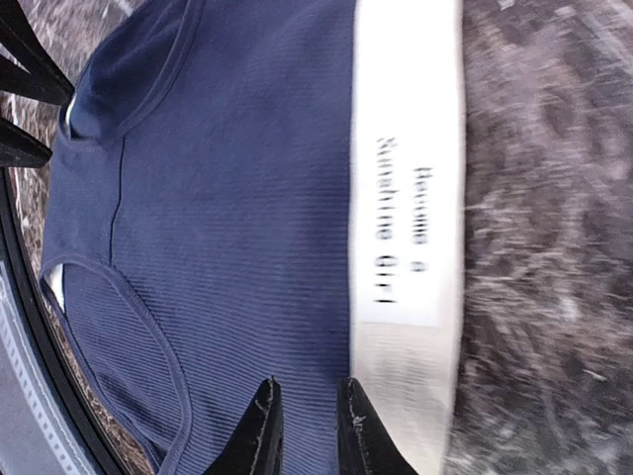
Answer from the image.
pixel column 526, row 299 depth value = 9.5 cm
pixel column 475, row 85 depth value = 9.9 cm
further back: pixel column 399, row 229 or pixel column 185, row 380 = pixel column 185, row 380
